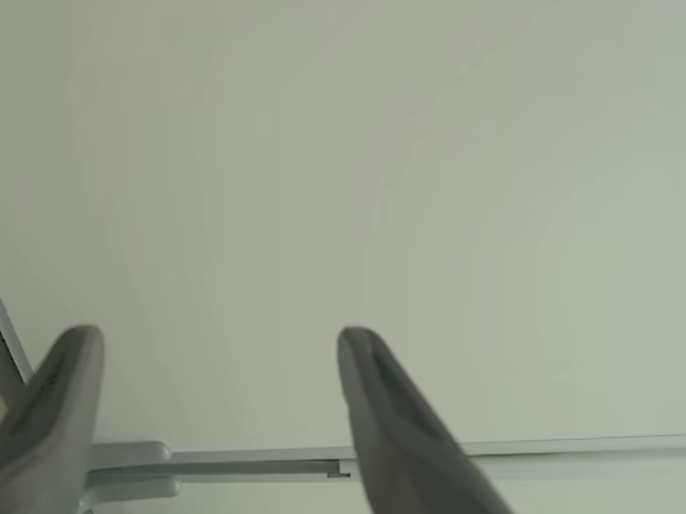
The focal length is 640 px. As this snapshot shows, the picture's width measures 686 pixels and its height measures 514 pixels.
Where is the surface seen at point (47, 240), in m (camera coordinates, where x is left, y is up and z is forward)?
(0.352, 0.021, 0.724)

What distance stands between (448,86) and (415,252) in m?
0.187

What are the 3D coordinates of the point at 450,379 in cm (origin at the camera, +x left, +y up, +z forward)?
(-13.8, -16.0, 84.4)

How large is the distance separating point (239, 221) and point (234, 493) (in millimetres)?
474

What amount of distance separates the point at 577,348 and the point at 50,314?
66.4 centimetres

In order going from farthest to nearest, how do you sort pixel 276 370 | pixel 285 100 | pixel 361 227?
pixel 276 370
pixel 361 227
pixel 285 100

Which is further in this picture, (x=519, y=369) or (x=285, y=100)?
(x=519, y=369)

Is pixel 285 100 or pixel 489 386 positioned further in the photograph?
pixel 489 386

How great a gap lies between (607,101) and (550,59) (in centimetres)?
7.5

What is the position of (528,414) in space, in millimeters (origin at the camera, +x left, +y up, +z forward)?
(-245, -212, 878)

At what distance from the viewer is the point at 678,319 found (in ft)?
2.630

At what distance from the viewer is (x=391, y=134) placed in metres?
0.679

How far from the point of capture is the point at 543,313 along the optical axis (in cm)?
79.5

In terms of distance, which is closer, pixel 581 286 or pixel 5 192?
pixel 5 192

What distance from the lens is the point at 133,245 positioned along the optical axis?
731mm

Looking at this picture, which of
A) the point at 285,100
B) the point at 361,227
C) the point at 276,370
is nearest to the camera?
the point at 285,100

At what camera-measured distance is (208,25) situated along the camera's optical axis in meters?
0.615

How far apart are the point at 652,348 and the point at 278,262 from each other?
46.6 cm

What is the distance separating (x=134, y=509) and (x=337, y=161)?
2.206 ft

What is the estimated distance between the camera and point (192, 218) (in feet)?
2.352

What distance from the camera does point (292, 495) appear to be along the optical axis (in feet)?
3.119

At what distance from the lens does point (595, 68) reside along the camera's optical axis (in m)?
0.654

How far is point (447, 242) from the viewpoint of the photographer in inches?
29.32
